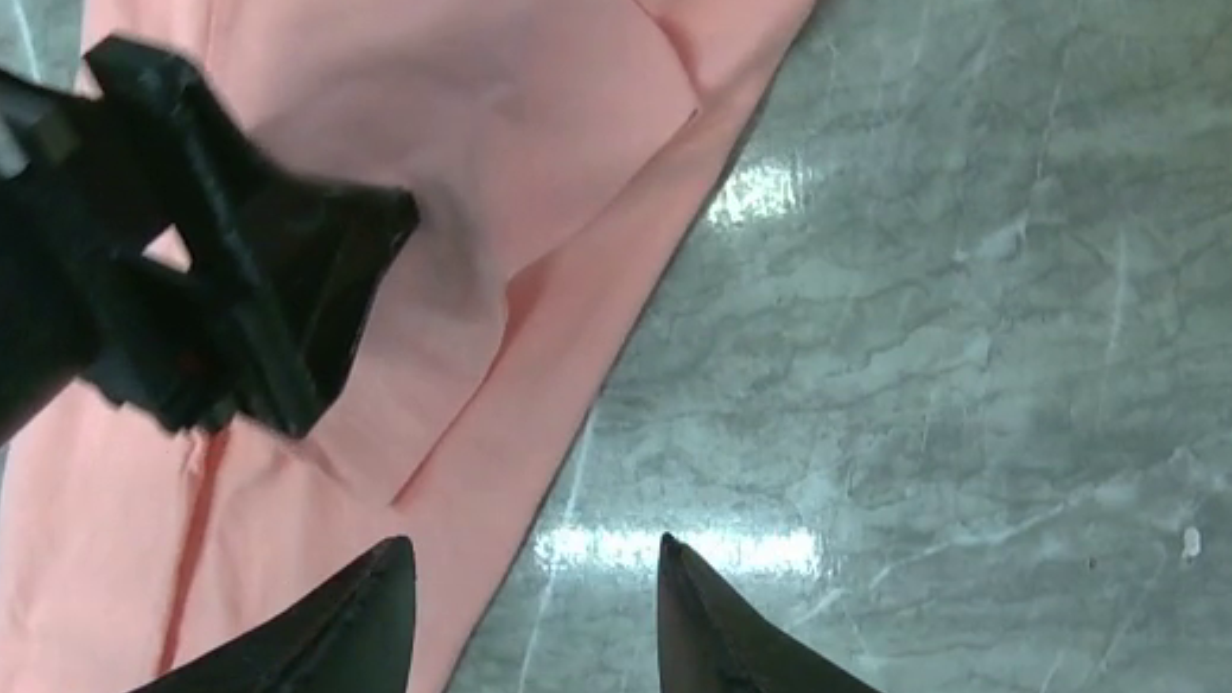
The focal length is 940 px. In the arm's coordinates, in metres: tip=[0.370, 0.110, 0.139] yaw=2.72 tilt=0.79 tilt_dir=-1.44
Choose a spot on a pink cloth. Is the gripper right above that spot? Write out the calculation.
Pink cloth: at (549, 58)
Spot straight below the gripper: (764, 423)
Offset right in the image ≈ -0.065 m
Offset up in the image ≈ 0.099 m
Image right, in the arm's axes = (cos(yaw), sin(yaw)) = (cos(2.72), sin(2.72)) = (-0.912, 0.409)
Image up, in the arm's axes = (-sin(yaw), cos(yaw)) = (-0.409, -0.912)
Move = offset right * image right + offset up * image up = -0.065 * (-0.912, 0.409) + 0.099 * (-0.409, -0.912) = (0.019, -0.117) m
New position = tip + move = (0.370, 0.110) + (0.019, -0.117) = (0.389, -0.007) m
Length of the move = sqrt(0.019^2 + (-0.117)^2) = 0.119 m
Lined up (within 0.02 m)? 0.119 >= 0.02, so no
